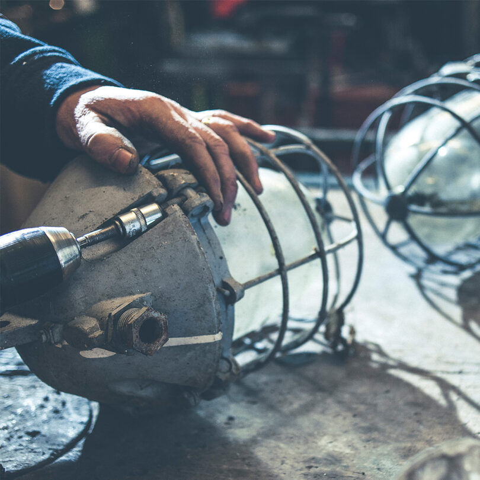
The width across the rusty bolt at (142, 330) works out to 34 millimetres.
Of the two, the rusty bolt at (142, 330) and the frosted glass cylinder at (262, 257), the farther is the frosted glass cylinder.
Going straight from the rusty bolt at (142, 330) to the frosted glass cylinder at (262, 257) covers 141 millimetres.
